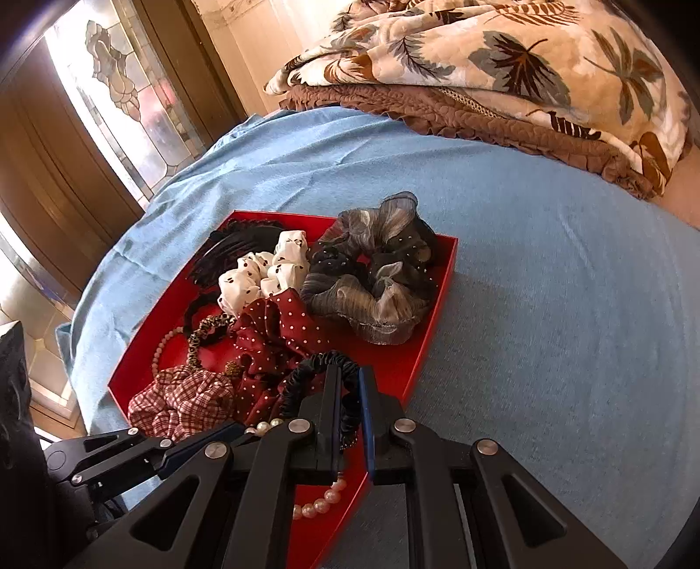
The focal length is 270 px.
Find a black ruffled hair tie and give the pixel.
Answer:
(306,372)

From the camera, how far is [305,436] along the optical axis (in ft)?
0.241

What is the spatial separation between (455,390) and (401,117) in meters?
0.422

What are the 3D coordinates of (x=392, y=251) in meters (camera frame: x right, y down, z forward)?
(0.031, -0.034, 0.170)

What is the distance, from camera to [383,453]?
0.234 feet

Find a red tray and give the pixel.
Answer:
(439,307)

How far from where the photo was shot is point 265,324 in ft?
0.534

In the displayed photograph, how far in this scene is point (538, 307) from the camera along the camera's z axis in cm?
16.6

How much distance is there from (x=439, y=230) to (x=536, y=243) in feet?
0.311

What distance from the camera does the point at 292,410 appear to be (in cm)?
13.4

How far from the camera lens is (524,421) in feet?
0.421

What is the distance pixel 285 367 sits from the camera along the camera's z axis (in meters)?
0.158

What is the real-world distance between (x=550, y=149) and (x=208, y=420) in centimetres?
50.7

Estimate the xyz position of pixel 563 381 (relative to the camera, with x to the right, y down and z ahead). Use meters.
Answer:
(0.147, 0.052, 0.132)

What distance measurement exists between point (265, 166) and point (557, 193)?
41.9 centimetres

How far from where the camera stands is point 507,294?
7.06 inches

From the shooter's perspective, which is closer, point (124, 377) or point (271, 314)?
point (271, 314)
